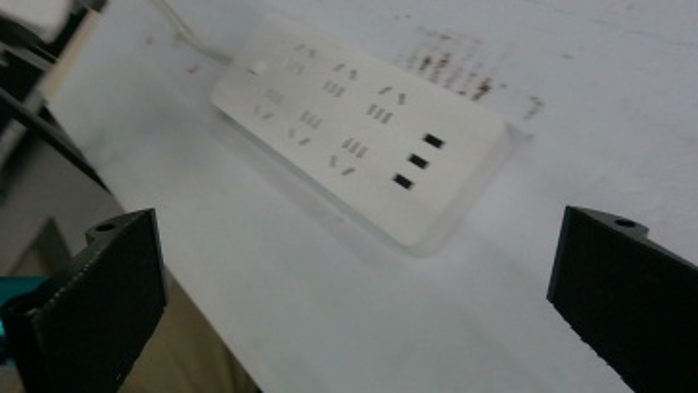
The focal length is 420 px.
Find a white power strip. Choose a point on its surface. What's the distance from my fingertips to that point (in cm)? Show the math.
Where the fingertips would meet: at (347, 250), depth ≈ 11.2 cm
White power strip: at (395, 142), depth ≈ 24.7 cm
Forward = object depth − fingertip depth = 24.7 − 11.2 = 13.5 cm
Right of the fingertips ≈ 3.9 cm
Down from the fingertips ≈ -5.4 cm
Straight-line distance = √(forward² + right² + down²) = √(13.5² + 3.9² + (-5.4)²) = 15.1 cm
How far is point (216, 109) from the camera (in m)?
0.370
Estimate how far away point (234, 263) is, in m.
0.317
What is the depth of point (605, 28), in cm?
23.4
